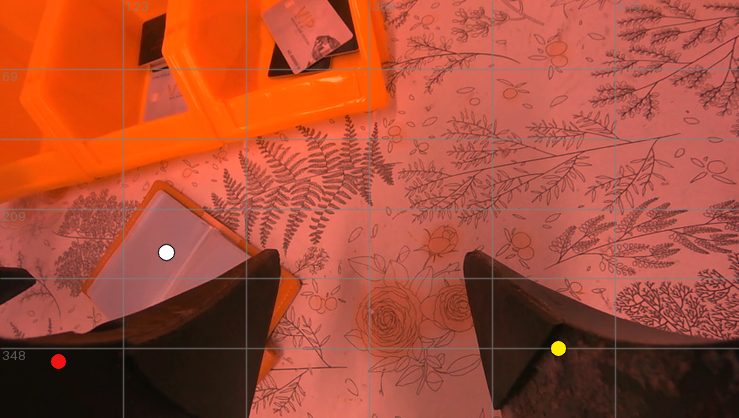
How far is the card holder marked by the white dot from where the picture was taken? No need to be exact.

about 283 mm

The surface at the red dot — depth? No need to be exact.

about 47 mm

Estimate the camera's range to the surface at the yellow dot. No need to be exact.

about 75 mm

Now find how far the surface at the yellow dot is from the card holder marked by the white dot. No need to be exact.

about 284 mm

